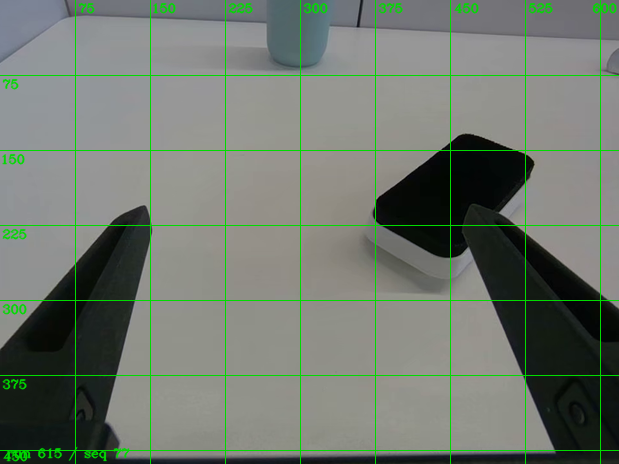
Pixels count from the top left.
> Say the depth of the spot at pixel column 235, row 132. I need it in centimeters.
35.7 centimeters
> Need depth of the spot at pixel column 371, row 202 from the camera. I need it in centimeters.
29.5 centimeters
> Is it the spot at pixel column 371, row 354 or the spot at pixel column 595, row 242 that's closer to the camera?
the spot at pixel column 371, row 354
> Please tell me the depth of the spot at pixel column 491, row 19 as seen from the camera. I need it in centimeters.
58.9 centimeters
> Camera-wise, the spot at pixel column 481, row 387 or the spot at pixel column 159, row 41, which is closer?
the spot at pixel column 481, row 387
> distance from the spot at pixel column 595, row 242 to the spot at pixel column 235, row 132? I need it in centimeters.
27.6 centimeters
